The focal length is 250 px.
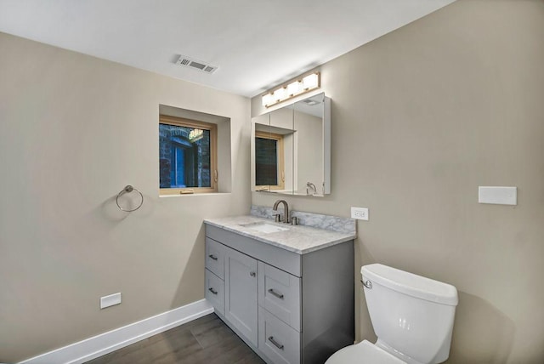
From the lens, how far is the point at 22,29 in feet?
5.17

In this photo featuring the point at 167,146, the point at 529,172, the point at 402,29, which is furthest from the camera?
the point at 167,146

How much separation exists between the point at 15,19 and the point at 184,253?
202cm

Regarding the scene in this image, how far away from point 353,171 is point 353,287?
86 cm

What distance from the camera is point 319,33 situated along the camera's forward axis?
1659 mm

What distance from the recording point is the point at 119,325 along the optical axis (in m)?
2.01

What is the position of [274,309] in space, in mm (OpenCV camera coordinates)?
(14, 853, 1654)

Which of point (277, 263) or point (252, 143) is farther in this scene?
point (252, 143)

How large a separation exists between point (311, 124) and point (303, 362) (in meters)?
1.68

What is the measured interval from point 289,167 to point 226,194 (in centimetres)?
79

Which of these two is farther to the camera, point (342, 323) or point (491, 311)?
point (342, 323)

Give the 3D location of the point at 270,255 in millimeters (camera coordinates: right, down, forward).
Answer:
(-9, 506, 1695)

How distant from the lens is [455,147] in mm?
1389

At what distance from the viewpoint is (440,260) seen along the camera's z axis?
4.69 ft

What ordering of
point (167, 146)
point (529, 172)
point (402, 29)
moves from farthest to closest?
point (167, 146), point (402, 29), point (529, 172)

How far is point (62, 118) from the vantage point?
1.80 m

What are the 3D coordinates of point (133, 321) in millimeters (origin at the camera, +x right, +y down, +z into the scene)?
(-1169, 1176, 2072)

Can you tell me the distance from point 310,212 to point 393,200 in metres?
0.73

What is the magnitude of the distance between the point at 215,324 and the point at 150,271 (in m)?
0.77

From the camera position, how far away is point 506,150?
1.23 metres

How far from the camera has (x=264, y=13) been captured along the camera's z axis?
1.46 m

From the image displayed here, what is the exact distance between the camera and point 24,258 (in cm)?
167

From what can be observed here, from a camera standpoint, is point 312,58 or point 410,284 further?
point 312,58
